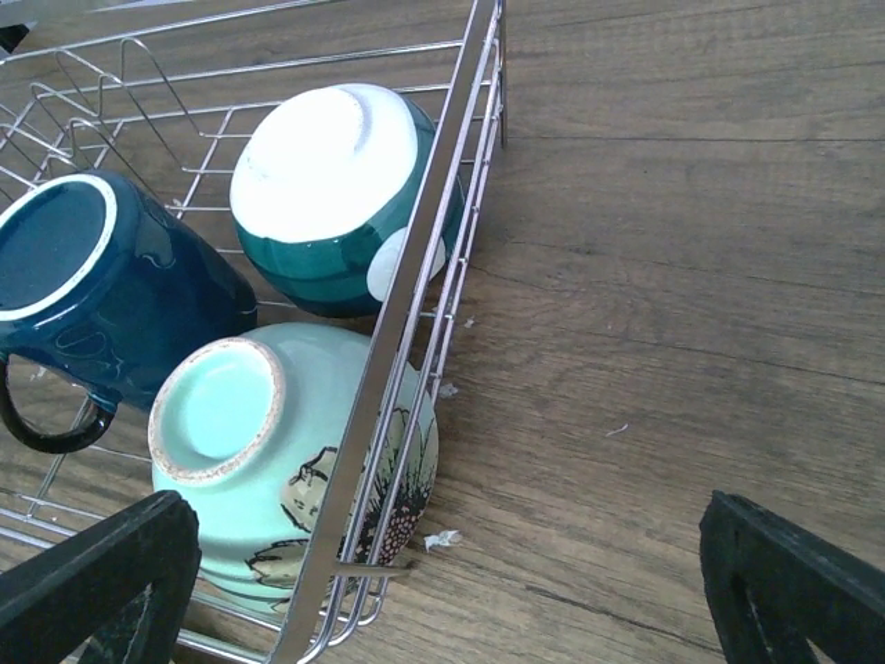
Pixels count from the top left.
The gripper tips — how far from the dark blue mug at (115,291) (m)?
0.18 metres.
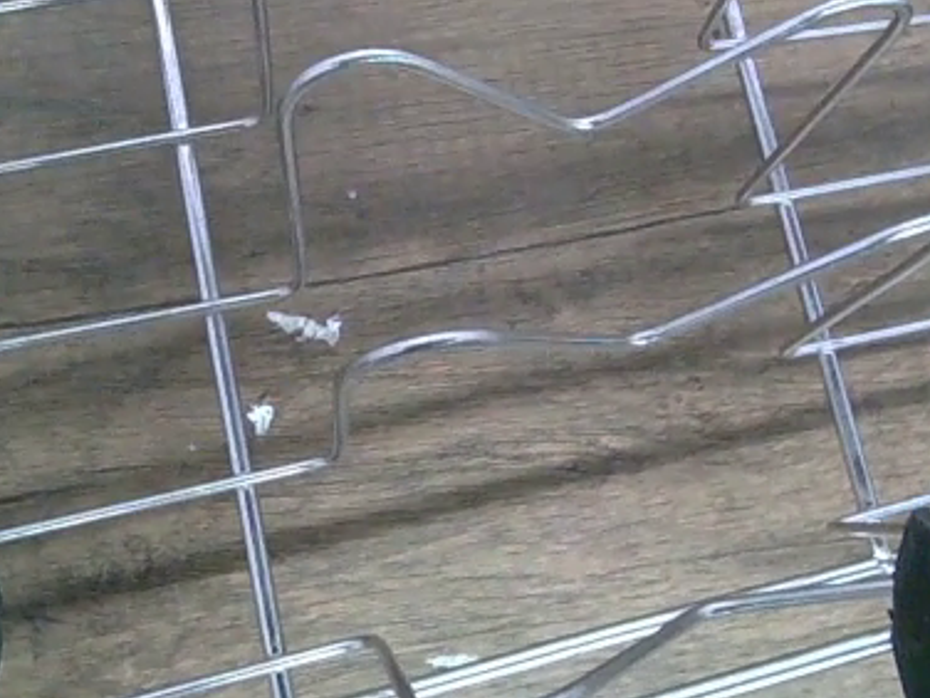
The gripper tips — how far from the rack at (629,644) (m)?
0.11 metres.
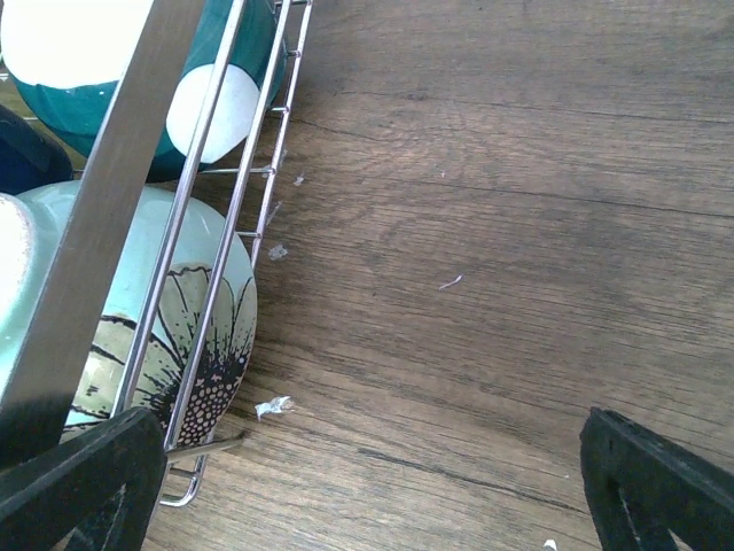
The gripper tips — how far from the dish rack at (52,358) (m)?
0.06 metres.
